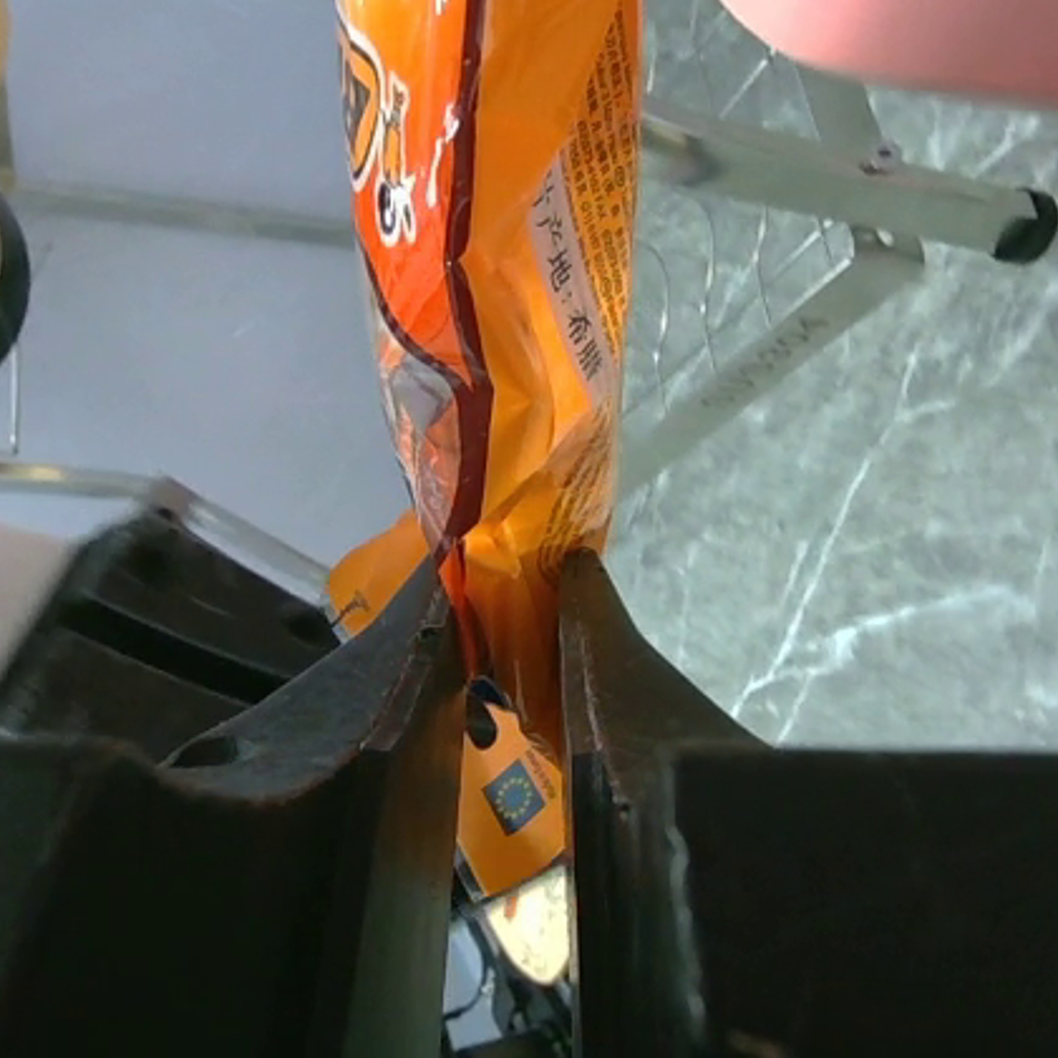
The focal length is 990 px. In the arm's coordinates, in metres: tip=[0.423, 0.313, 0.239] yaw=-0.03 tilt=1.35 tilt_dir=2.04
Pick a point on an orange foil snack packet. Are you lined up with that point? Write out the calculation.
Orange foil snack packet: pixel (489, 6)
Spot straight below the gripper: right of the image
Error right in the image ≈ 0.061 m, after correcting for the viewing angle (in raw pixels, the point is left of the landing spot)
Error up in the image ≈ 0.049 m
Image right, in the arm's axes = (cos(yaw), sin(yaw)) = (cos(-0.03), sin(-0.03)) = (1.000, -0.030)
Image up, in the arm's axes = (-sin(yaw), cos(yaw)) = (0.030, 1.000)
Move = error right · image right + error up · image up = 0.061 · (1.000, -0.030) + 0.049 · (0.030, 1.000) = (0.062, 0.047) m
Goal = tip + move = (0.423, 0.313) + (0.062, 0.047) = (0.485, 0.360) m
Distance to move = √(0.062² + 0.047²) = 0.078 m
Lined up (within 0.02 m)? 0.078 ≥ 0.02, so no
